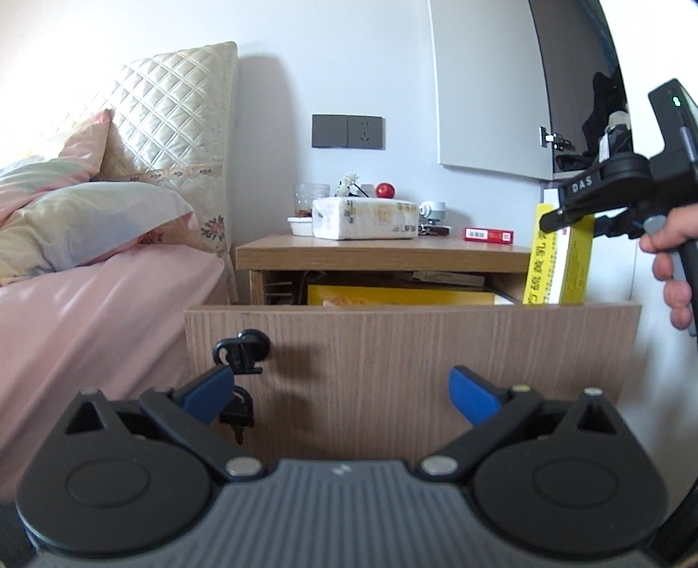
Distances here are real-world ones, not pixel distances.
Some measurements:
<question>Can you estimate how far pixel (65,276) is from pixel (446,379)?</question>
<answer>approximately 37.5cm</answer>
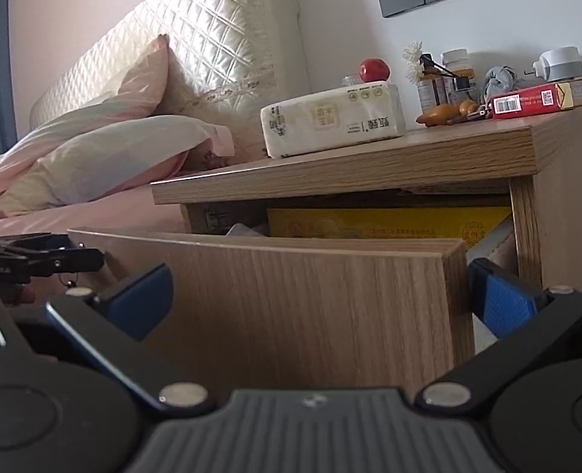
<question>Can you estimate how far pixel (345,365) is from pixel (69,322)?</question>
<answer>approximately 9.4cm</answer>
